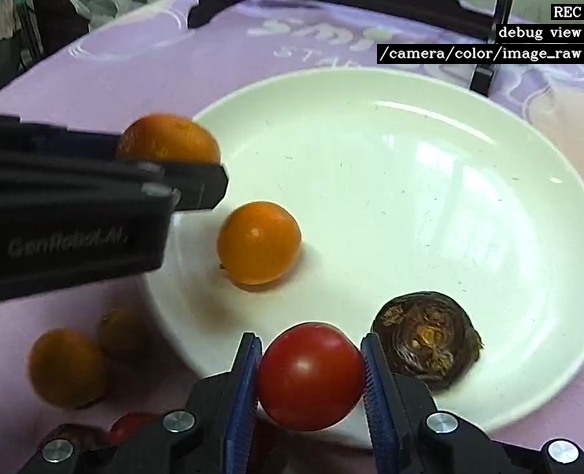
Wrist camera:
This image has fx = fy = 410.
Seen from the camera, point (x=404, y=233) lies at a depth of 22 centimeters.
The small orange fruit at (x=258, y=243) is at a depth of 18 centimeters.
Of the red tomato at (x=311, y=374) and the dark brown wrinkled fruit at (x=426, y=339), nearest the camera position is the red tomato.
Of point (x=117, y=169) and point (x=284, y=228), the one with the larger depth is point (x=284, y=228).
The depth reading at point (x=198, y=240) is 22 centimeters.
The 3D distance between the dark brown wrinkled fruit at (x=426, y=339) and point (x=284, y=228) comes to 8 centimeters.
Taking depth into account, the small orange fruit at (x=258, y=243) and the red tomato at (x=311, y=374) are 9 centimeters apart.
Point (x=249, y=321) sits 19 centimeters from the camera.
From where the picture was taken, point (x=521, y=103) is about 31 centimeters away.
